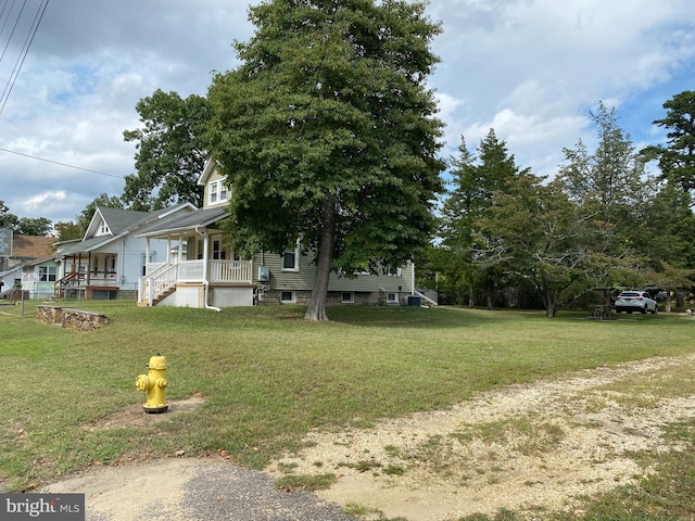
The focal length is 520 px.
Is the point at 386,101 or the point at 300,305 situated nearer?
the point at 386,101

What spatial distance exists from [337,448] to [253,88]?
13178mm

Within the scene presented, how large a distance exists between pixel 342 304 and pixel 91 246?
1618 cm

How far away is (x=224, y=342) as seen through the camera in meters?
11.1

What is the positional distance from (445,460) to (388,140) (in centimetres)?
1332

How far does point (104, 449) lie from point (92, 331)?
10519 millimetres

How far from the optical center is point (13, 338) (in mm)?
13695

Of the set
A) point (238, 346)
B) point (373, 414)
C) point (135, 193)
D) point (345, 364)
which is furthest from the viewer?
point (135, 193)

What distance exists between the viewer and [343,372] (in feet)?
26.3

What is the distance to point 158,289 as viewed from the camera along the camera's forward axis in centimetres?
2214

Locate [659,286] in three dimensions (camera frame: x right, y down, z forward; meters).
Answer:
(13.55, 1.11, 22.72)

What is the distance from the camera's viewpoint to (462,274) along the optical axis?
31.8m

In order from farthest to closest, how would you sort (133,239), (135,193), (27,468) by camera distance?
(135,193)
(133,239)
(27,468)

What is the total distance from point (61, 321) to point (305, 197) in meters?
8.89

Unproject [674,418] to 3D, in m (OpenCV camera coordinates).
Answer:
(3.71, 1.79, 5.94)

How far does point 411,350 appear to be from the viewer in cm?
1066

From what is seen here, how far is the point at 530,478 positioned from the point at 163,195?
4241 centimetres

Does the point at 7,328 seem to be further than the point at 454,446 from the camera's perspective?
Yes

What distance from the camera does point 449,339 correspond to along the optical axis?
42.7ft

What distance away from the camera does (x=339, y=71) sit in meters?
15.1

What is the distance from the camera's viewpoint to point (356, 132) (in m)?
15.8

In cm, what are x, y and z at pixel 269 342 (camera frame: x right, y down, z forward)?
(-167, 176, 1124)

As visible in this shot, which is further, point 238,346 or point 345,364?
point 238,346
